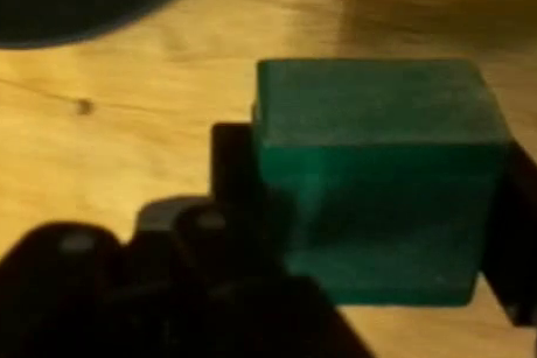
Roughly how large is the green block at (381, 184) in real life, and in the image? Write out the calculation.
Actual span ~ 4.5 cm
Endpoints: (381, 61), (381, 303)
Span in pixels = 303 - 61 = 242 px
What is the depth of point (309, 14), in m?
0.25
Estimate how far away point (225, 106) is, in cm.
27.7
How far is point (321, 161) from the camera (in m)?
0.14
